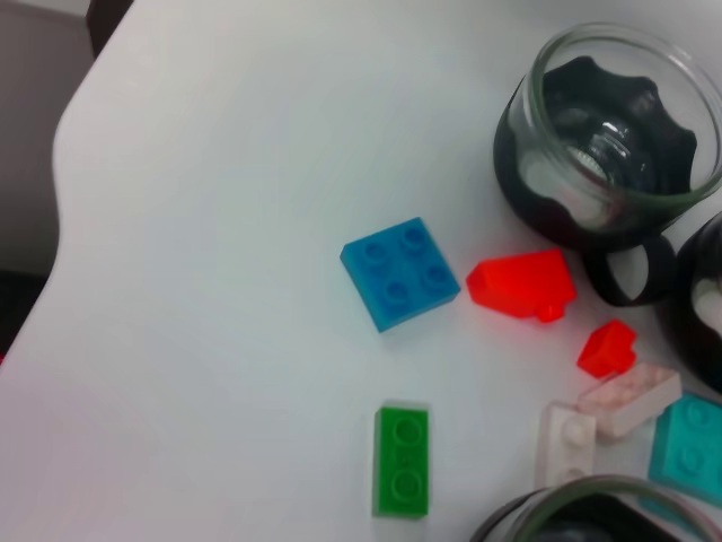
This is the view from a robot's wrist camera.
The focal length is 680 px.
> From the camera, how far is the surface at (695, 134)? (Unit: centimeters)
25.1 cm.
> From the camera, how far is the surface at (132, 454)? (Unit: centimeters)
20.5 cm.
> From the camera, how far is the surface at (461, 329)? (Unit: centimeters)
24.5 cm.
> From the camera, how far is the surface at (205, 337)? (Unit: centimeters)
22.4 cm.
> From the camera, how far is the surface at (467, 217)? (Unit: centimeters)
26.4 cm.
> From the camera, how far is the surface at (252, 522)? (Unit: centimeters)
20.4 cm.
